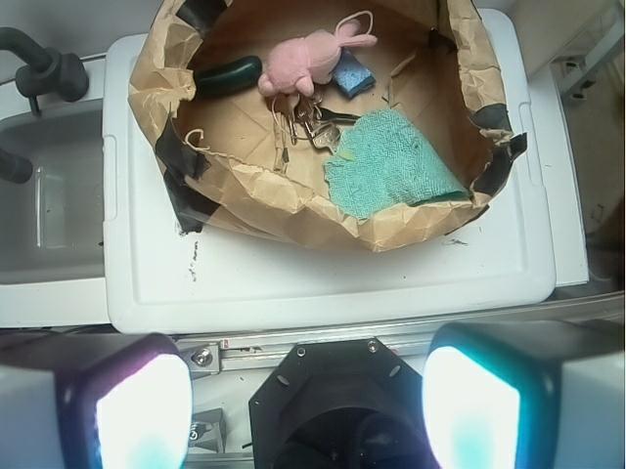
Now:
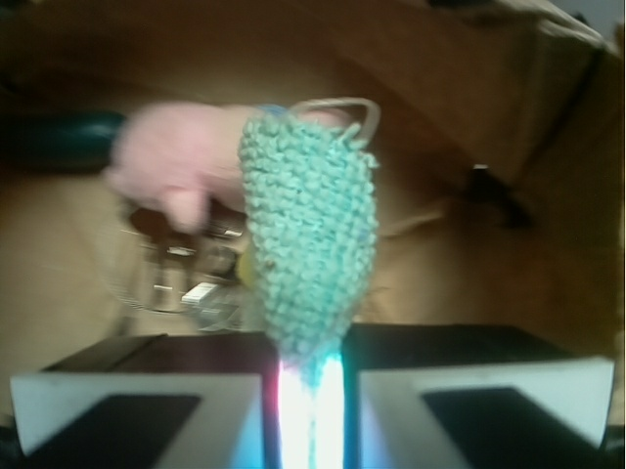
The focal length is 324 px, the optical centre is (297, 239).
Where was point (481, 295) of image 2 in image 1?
[447, 93]
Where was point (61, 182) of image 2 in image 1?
[232, 99]
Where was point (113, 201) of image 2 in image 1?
[260, 98]
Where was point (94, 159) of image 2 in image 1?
[247, 82]
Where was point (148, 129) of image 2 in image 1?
[281, 55]
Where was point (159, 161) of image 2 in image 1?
[291, 66]
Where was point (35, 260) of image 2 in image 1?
[235, 136]
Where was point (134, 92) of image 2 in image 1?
[248, 45]
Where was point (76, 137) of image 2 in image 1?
[239, 72]
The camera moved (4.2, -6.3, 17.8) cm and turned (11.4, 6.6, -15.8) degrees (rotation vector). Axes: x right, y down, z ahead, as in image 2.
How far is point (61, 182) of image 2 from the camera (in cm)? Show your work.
In image 1: (232, 99)
Lens distortion: too large to triangulate
Depth by eye ≈ 14.3 cm
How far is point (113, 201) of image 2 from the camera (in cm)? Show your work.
In image 1: (260, 98)
Lens distortion: small
Without the rotation = (260, 98) rotated by (-11.4, -6.6, 15.8) degrees = (255, 158)
Shift in x = 255 - 113 = 142 px
Pixels from centre = 255 - 297 = -42 px
Depth = (focal length * move right - pixels from centre * move ahead) / shift = (324 * 4.2 - (-42) * 17.8) / 142 = (1360.8 - (-747.6)) / 142 = 2108.4 / 142 = 14.8 cm
